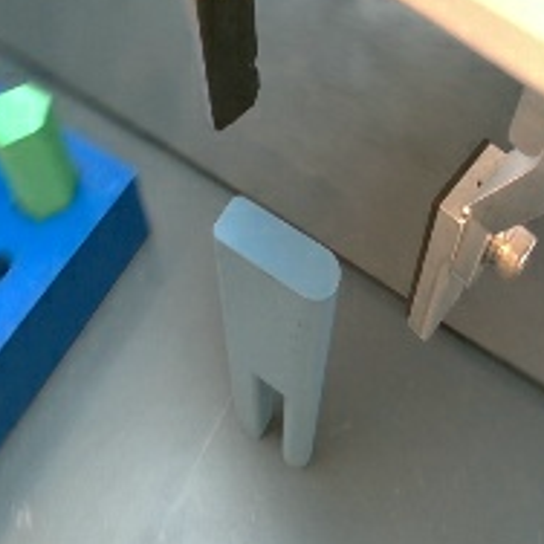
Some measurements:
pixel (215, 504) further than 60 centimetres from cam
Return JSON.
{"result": false}
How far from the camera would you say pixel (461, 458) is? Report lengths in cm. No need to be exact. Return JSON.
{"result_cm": 29}
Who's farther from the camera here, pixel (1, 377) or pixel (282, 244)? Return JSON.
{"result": "pixel (1, 377)"}
